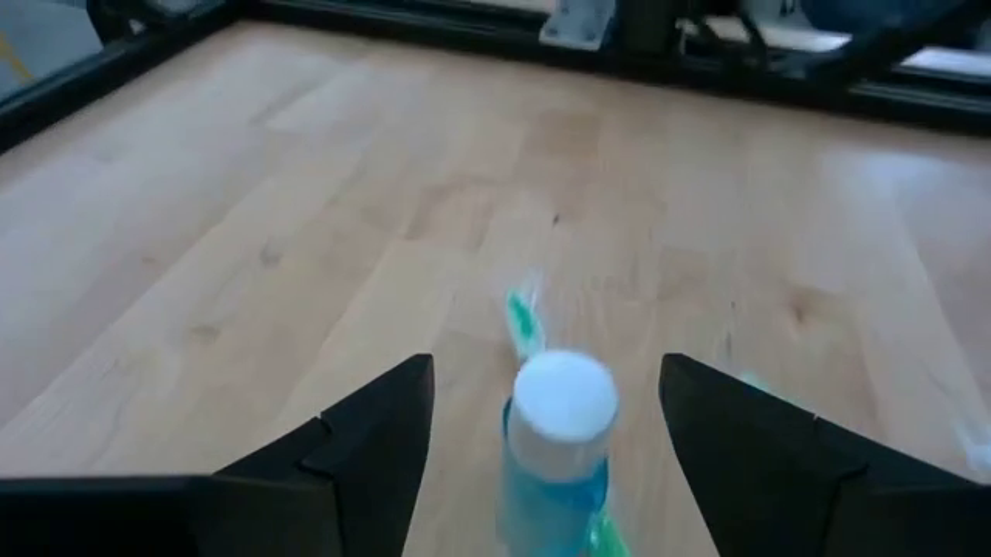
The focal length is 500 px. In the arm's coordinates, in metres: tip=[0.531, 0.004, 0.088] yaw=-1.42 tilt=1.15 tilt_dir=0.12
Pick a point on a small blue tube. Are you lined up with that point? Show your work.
Small blue tube: pixel (559, 449)
Going straight down, the gripper lands at: (546, 371)
Offset right in the image ≈ 0.003 m
Offset up in the image ≈ -0.017 m
Image right, in the arm's axes = (cos(yaw), sin(yaw)) = (cos(-1.42), sin(-1.42)) = (0.150, -0.989)
Image up, in the arm's axes = (-sin(yaw), cos(yaw)) = (0.989, 0.150)
Move = offset right * image right + offset up * image up = 0.003 * (0.150, -0.989) + (-0.017) * (0.989, 0.150) = (-0.016, -0.006) m
New position = tip + move = (0.531, 0.004) + (-0.016, -0.006) = (0.515, -0.002) m
Length of the move = sqrt((-0.016)^2 + (-0.006)^2) = 0.017 m
Lined up (within 0.02 m)? 0.017 < 0.02, so yes
